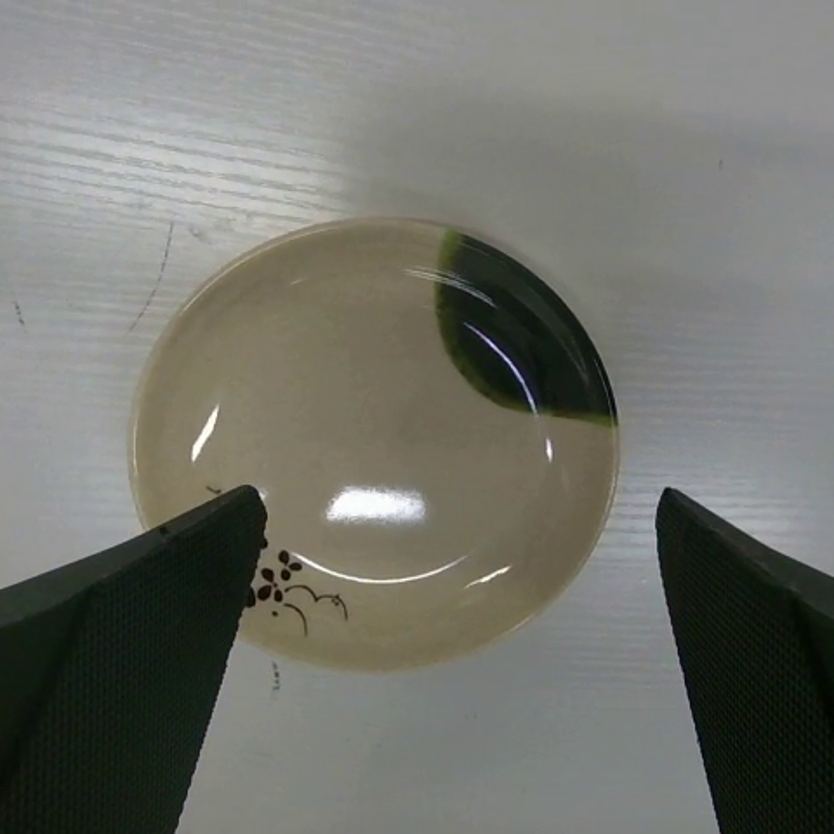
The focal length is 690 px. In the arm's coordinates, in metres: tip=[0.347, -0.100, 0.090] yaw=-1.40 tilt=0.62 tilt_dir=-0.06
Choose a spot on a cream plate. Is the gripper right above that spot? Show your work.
Cream plate: pixel (381, 372)
Spot straight below the gripper: (429, 411)
Error right in the image ≈ -0.014 m
Error up in the image ≈ 0.013 m
Image right, in the arm's axes = (cos(yaw), sin(yaw)) = (cos(-1.40), sin(-1.40)) = (0.170, -0.985)
Image up, in the arm's axes = (-sin(yaw), cos(yaw)) = (0.985, 0.170)
Move = error right · image right + error up · image up = -0.014 · (0.170, -0.985) + 0.013 · (0.985, 0.170) = (0.010, 0.016) m
Goal = tip + move = (0.347, -0.100) + (0.010, 0.016) = (0.357, -0.084) m
Distance to move = √(0.010² + 0.016²) = 0.019 m
Lined up (within 0.02 m)? 0.019 < 0.02, so yes
